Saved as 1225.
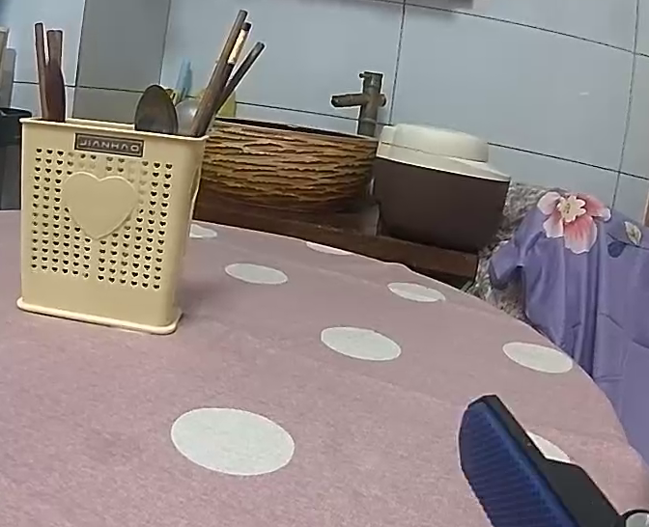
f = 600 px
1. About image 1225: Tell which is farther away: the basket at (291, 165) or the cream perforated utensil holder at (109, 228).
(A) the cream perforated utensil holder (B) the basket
(B)
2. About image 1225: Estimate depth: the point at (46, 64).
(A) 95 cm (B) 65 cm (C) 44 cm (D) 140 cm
(C)
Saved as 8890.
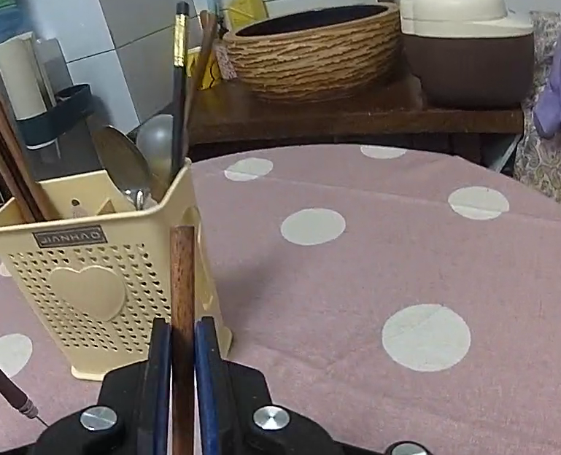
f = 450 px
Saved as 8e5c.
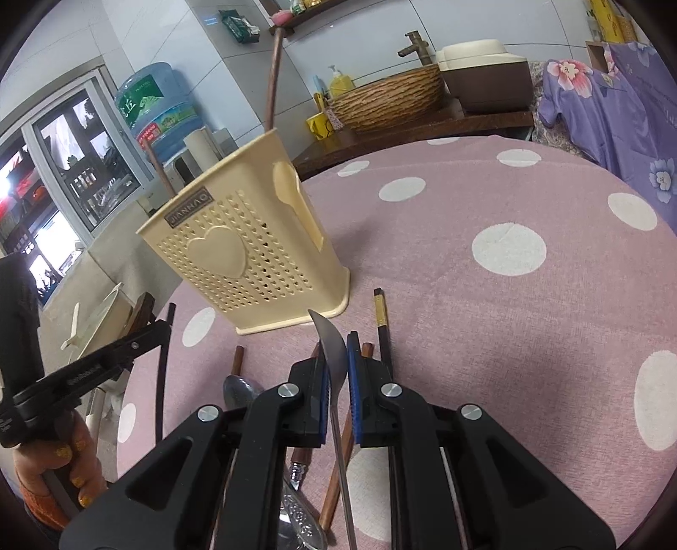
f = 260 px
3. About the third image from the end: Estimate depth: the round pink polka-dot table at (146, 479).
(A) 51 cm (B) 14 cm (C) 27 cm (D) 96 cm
(C)
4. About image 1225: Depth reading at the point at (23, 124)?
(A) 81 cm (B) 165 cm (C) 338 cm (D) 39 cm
(D)
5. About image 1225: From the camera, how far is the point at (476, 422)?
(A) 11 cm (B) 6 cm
(A)
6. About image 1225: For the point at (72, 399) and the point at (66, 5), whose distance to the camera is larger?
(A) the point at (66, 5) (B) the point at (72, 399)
(A)
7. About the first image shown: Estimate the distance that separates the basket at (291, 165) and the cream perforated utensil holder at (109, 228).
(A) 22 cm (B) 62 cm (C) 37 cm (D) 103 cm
(B)
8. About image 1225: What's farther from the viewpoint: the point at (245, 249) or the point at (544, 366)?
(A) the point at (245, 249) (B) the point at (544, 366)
(A)
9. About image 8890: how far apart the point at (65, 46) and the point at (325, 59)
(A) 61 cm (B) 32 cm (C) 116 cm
(A)
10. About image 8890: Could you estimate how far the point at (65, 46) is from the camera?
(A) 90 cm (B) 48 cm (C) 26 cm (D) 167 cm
(A)
